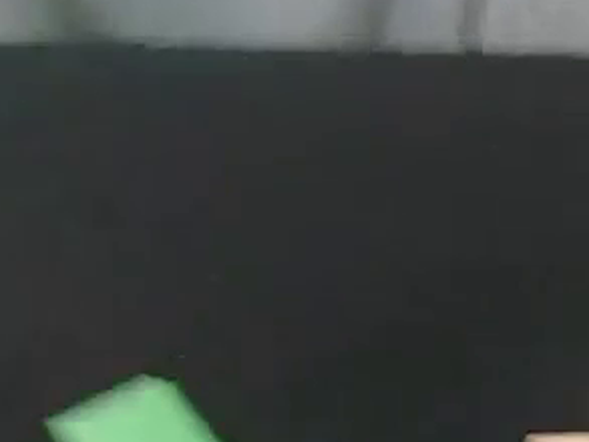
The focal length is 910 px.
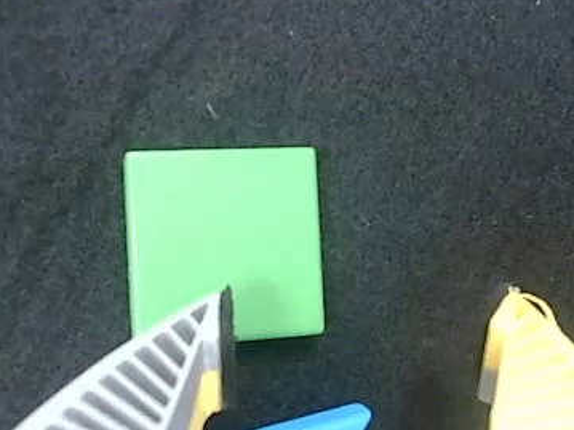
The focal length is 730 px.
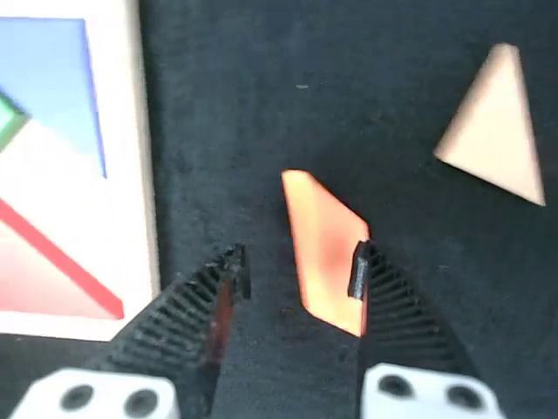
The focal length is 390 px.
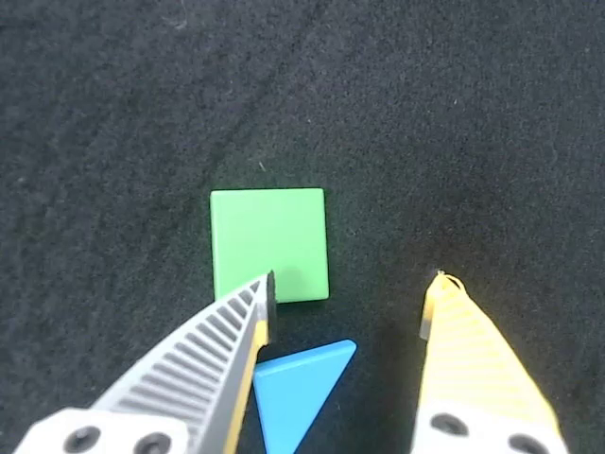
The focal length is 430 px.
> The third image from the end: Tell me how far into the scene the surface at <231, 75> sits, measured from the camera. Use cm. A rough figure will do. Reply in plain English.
The scene depth at the surface at <231, 75> is 14 centimetres.
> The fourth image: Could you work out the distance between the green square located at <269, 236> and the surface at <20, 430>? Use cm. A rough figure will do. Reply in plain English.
The actual distance between the green square located at <269, 236> and the surface at <20, 430> is close to 9 centimetres.
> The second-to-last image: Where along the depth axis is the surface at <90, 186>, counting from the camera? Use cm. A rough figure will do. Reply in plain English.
The scene depth at the surface at <90, 186> is 13 centimetres.
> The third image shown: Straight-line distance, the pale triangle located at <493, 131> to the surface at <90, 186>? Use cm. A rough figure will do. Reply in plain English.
The distance from the pale triangle located at <493, 131> to the surface at <90, 186> is 13 centimetres.
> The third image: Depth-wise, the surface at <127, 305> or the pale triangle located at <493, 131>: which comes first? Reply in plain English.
When the surface at <127, 305> and the pale triangle located at <493, 131> are compared by distance to the camera, the closer is the pale triangle located at <493, 131>.
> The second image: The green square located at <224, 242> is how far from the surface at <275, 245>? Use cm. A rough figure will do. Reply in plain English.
A straight line from the surface at <275, 245> to the green square located at <224, 242> would be 1 centimetre long.
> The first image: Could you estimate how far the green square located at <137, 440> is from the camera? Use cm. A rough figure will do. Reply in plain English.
The distance between the lens and the green square located at <137, 440> is 27 centimetres.
